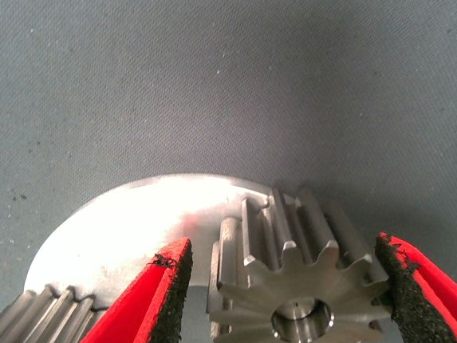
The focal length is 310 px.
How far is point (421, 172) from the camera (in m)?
0.110
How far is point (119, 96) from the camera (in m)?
0.093
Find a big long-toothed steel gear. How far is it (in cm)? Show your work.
Location: (292, 295)
Endpoints: (210, 274), (385, 274)
Size in the image = 385 - 210 = 175 px
Actual size ~ 4.5 cm
Distance = focal length * actual size / size in the image = 310 * 4.5 / 175 = 8.0 cm
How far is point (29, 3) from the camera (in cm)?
8.3
